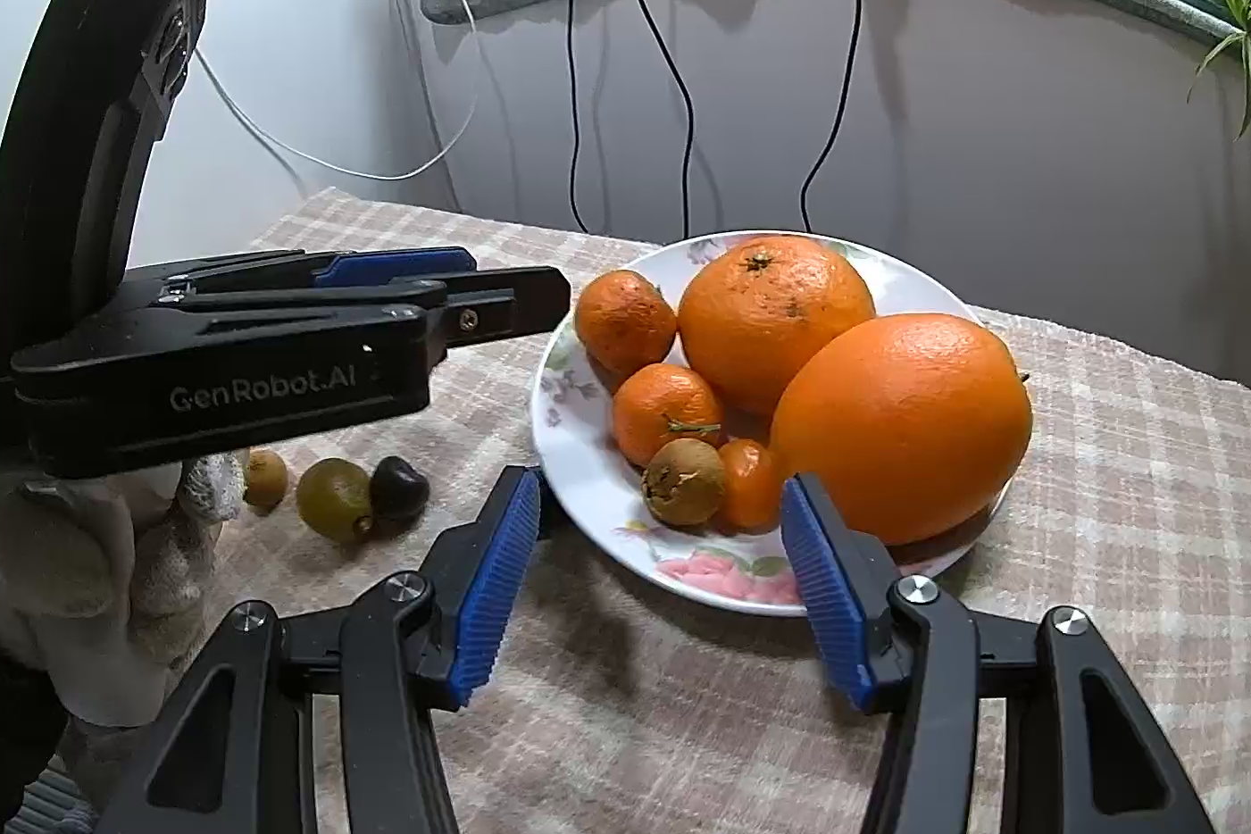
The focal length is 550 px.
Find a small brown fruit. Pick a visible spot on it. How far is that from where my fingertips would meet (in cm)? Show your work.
Where the fingertips would meet: at (660, 495), depth ≈ 12.9 cm
Small brown fruit: at (682, 486), depth ≈ 15.2 cm
Forward = object depth - fingertip depth = 15.2 - 12.9 = 2.3 cm
Right of the fingertips ≈ 0.7 cm
Down from the fingertips ≈ 0.4 cm
Total distance = √(forward² + right² + down²) = √(2.3² + 0.7² + 0.4²) = 2.4 cm
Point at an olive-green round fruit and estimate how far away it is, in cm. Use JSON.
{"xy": [335, 502], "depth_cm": 17.1}
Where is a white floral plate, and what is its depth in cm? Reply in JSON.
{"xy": [741, 570], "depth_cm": 14.5}
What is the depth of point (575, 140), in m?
0.508
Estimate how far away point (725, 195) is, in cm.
48.1
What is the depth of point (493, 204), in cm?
60.8
